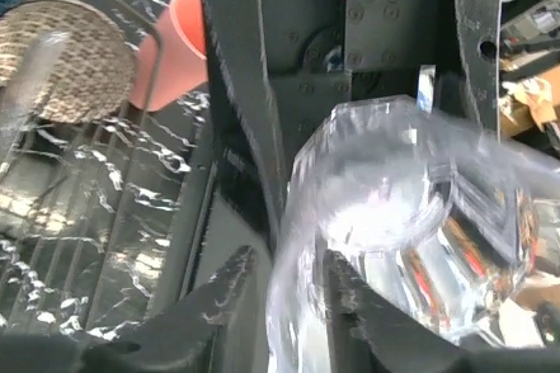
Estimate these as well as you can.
In the camera image, which side of the pink cup at [179, 26], left or right, is the one nearer the gripper?
Answer: Right
Hit the dish rack at [41, 273] from its right side, as seen in the image: would it move toward the picture's middle?
Answer: No
Where would you grab the beige lattice bowl at [89, 83], its left or right side, to pull it out toward the nearest side edge of the image?
Answer: Left
